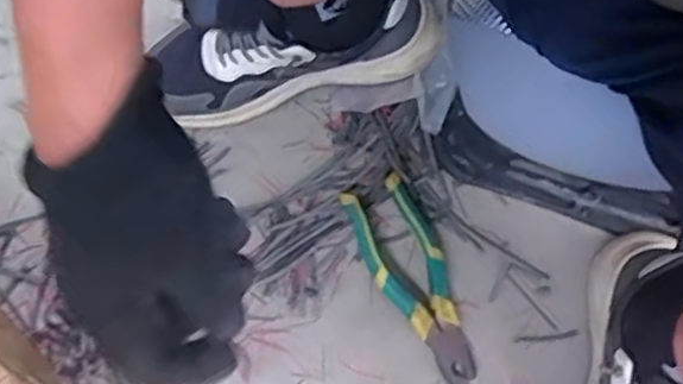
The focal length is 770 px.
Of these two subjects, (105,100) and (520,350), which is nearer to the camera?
(105,100)

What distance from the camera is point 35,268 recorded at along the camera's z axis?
654 millimetres

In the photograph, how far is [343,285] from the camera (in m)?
0.66

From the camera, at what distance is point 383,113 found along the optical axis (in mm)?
687

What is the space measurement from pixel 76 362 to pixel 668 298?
1.501 feet

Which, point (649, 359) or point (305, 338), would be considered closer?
point (649, 359)

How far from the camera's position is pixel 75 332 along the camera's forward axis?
25.09 inches

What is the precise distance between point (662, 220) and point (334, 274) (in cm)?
27.2

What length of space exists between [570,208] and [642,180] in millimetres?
121

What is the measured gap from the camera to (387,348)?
2.097ft

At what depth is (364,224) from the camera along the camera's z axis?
2.112 ft

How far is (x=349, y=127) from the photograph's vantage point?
692 mm

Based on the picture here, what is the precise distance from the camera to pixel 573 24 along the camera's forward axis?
42.4 centimetres

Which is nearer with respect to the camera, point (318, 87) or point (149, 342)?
point (149, 342)

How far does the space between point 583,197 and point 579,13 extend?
0.26m

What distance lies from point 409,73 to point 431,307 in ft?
0.68

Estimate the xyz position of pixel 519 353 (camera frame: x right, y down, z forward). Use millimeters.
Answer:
(147, 134, 642)

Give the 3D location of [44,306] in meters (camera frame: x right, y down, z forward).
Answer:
(-0.246, 0.094, 0.643)

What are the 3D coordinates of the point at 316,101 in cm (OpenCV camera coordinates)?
(-2.3, -8.3, 70.8)

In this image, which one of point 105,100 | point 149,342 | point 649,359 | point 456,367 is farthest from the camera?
point 456,367

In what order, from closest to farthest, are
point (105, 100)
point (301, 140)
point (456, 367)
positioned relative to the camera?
point (105, 100), point (456, 367), point (301, 140)

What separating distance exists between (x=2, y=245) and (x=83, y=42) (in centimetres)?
43.4

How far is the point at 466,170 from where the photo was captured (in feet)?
2.20
